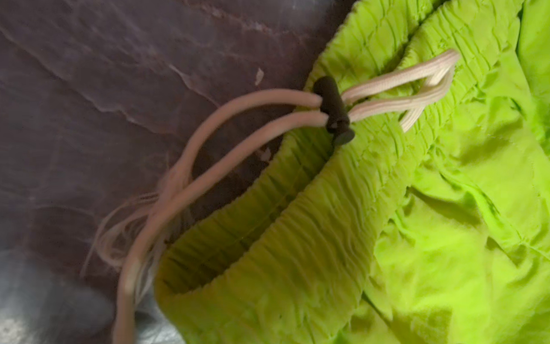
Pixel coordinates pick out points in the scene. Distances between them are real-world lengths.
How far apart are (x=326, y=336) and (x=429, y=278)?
9.7cm

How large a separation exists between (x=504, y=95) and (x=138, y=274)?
0.683ft

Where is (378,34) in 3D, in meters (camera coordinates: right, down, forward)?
(0.045, -0.054, 0.123)

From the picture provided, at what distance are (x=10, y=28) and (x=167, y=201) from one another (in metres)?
0.059

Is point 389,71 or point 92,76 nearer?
point 92,76

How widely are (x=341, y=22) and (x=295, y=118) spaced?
2.34 inches

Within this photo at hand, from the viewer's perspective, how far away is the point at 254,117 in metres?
0.122

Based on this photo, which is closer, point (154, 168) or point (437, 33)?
point (154, 168)

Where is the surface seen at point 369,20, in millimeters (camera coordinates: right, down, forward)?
(40, -58, 122)

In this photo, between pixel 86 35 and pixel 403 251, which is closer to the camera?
pixel 86 35

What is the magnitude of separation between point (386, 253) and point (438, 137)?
0.220 ft

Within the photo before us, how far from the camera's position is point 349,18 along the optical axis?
0.122m

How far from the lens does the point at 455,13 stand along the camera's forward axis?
0.130 meters

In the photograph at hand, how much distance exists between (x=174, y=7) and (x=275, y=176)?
0.063 meters

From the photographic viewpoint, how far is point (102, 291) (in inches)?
4.07

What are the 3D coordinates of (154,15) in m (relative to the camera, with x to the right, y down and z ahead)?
(-0.039, -0.048, 0.105)

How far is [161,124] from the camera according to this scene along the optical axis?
0.354 ft

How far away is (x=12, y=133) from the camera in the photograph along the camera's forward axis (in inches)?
3.64

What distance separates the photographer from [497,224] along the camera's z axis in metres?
0.179

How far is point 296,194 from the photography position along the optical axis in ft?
0.357

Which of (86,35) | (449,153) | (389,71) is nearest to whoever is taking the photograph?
(86,35)

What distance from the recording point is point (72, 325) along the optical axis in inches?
3.95

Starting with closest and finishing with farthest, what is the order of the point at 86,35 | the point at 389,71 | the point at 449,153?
1. the point at 86,35
2. the point at 389,71
3. the point at 449,153
